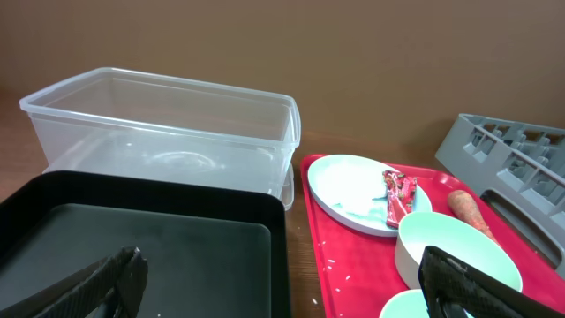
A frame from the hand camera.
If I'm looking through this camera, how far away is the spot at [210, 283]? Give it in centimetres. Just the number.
26.8
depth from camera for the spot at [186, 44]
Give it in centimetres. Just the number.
53.4
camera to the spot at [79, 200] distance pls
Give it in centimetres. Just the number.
32.8
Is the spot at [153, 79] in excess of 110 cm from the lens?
Nope.
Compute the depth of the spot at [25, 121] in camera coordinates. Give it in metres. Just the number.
0.463
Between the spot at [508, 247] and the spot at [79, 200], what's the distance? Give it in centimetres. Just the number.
55.2
